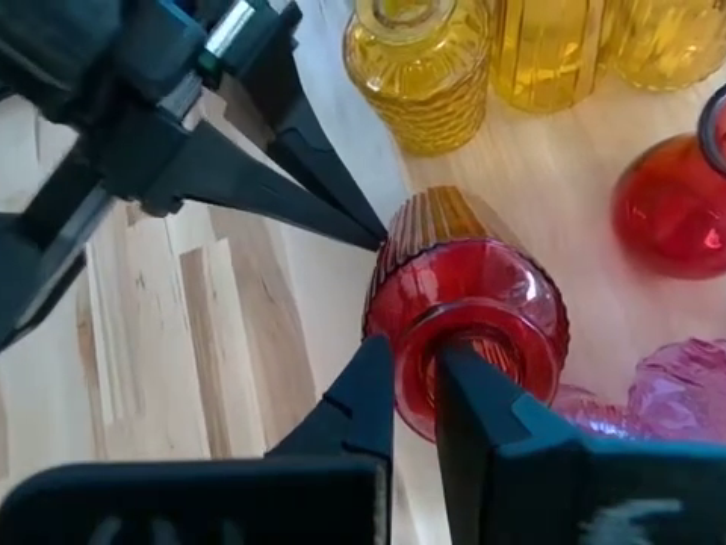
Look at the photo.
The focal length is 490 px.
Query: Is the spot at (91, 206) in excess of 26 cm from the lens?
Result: no
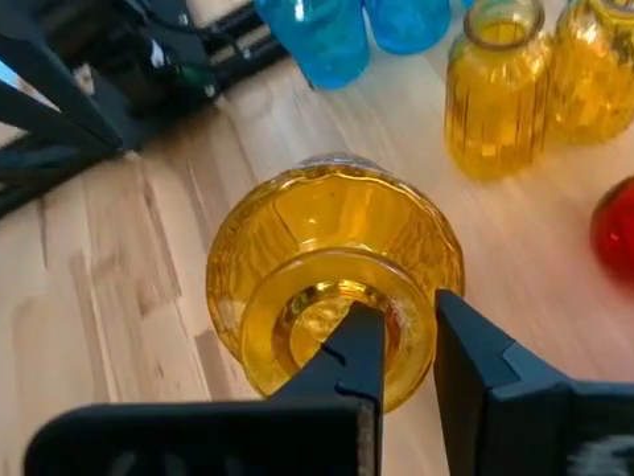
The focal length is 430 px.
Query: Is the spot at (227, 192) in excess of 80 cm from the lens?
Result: no
